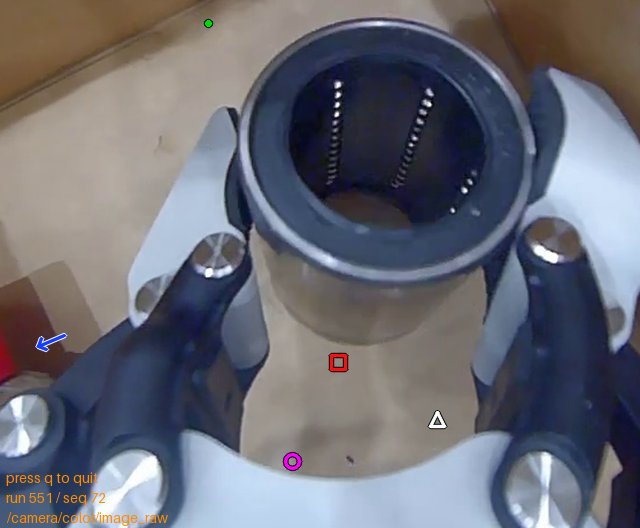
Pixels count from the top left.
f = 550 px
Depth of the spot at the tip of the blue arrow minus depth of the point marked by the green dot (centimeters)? approx. 3.1 centimeters
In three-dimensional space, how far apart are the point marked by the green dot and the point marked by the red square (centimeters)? approx. 11.3 centimeters
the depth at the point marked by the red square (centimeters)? approx. 18.2 centimeters
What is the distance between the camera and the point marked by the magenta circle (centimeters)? approx. 19.0 centimeters
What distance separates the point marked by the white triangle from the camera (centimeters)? approx. 18.0 centimeters
